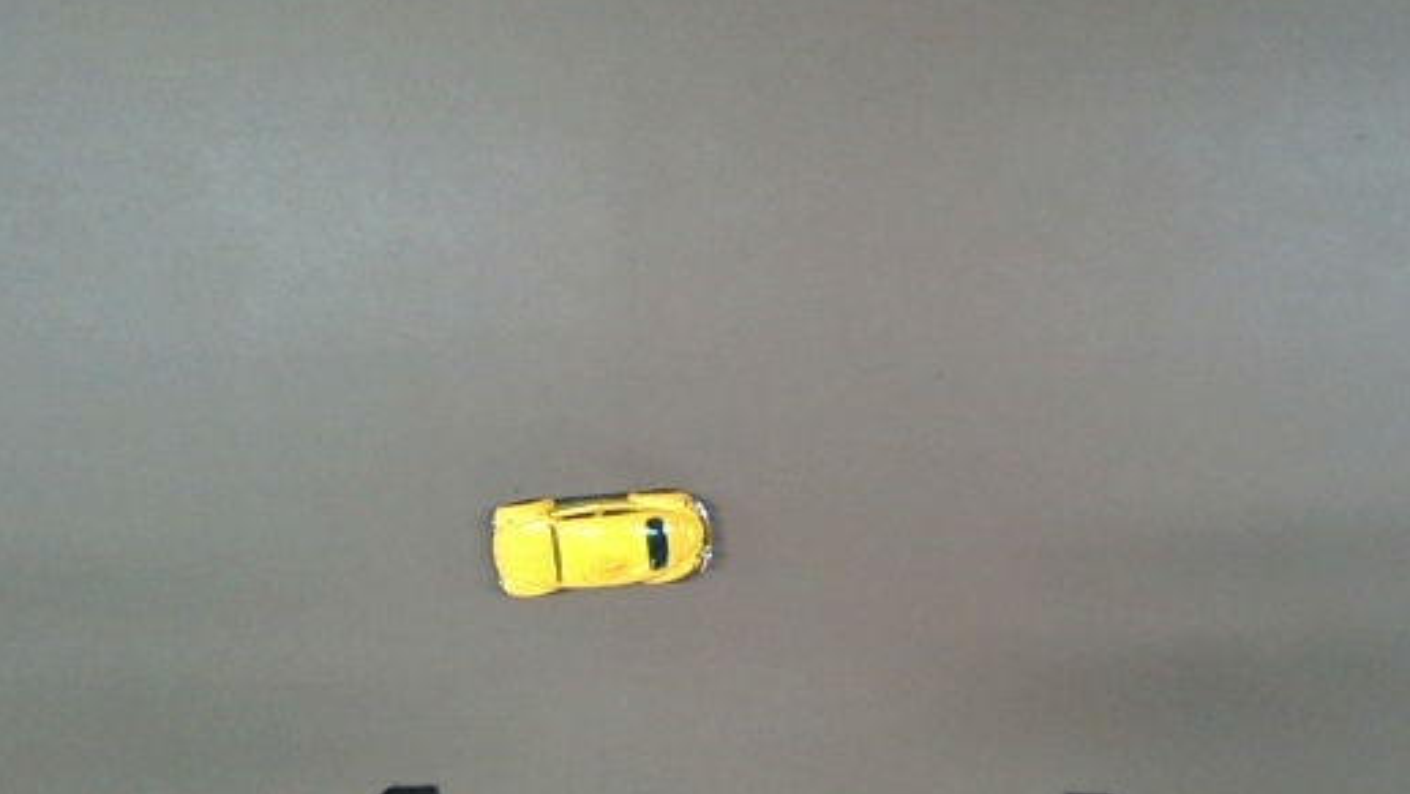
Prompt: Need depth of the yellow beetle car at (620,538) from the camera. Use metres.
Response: 0.511m

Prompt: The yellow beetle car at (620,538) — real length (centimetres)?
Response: 10.6cm

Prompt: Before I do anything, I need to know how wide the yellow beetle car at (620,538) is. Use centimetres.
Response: 4.3cm

